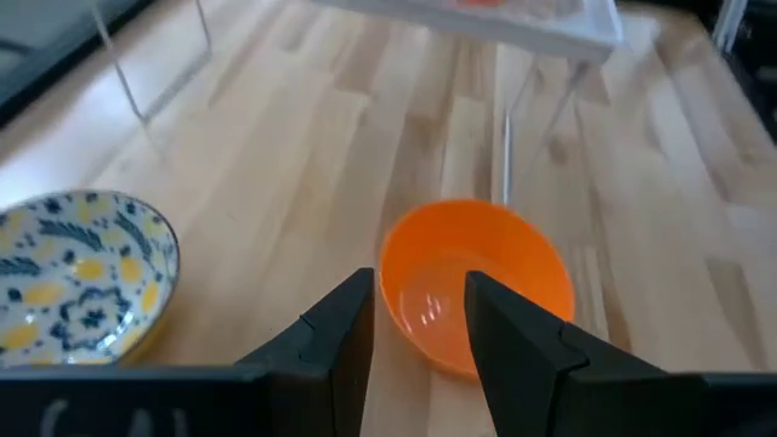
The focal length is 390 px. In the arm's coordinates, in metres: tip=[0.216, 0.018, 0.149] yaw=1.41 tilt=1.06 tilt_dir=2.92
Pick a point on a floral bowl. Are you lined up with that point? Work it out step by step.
Floral bowl: at (77, 273)
Where the gripper would land if lowered straight down: (381, 428)
Gap right in the image: about -0.194 m
Gap up in the image: about 0.075 m
Image right, in the arm's axes = (cos(yaw), sin(yaw)) = (cos(1.41), sin(1.41)) = (0.160, 0.987)
Image up, in the arm's axes = (-sin(yaw), cos(yaw)) = (-0.987, 0.160)
Move = gap right * image right + gap up * image up = -0.194 * (0.160, 0.987) + 0.075 * (-0.987, 0.160) = (-0.105, -0.179) m
Goal = tip + move = (0.216, 0.018) + (-0.105, -0.179) = (0.111, -0.161) m
Length of the move = sqrt((-0.105)^2 + (-0.179)^2) = 0.208 m
Lined up (within 0.02 m)? 0.208 >= 0.02, so no
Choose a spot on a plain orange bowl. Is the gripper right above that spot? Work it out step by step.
Plain orange bowl: at (435, 270)
Where the gripper would land if lowered straight down: (381, 428)
Gap right in the image: about 0.036 m
Gap up in the image: about 0.104 m
Image right, in the arm's axes = (cos(yaw), sin(yaw)) = (cos(1.41), sin(1.41)) = (0.160, 0.987)
Image up, in the arm's axes = (-sin(yaw), cos(yaw)) = (-0.987, 0.160)
Move = gap right * image right + gap up * image up = 0.036 * (0.160, 0.987) + 0.104 * (-0.987, 0.160) = (-0.097, 0.052) m
Goal = tip + move = (0.216, 0.018) + (-0.097, 0.052) = (0.119, 0.070) m
Length of the move = sqrt((-0.097)^2 + 0.052^2) = 0.110 m
Lined up (within 0.02 m)? 0.110 >= 0.02, so no
